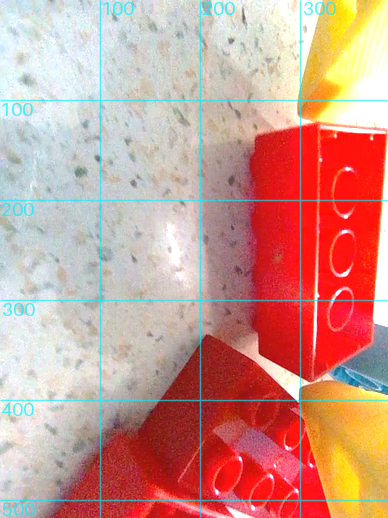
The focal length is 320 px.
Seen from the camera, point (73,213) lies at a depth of 6.5cm.
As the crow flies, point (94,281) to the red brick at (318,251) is 5.6cm.
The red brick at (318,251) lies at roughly 8.2cm from the camera.
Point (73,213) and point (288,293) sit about 5.7cm from each other.
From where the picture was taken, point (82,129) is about 6.3cm away.
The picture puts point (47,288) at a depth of 6.4cm.
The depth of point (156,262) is 7.8cm.
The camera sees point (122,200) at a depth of 7.0cm.
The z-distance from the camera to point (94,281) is 7.0cm.
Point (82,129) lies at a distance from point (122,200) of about 1.6cm.
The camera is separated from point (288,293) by 8.5cm.
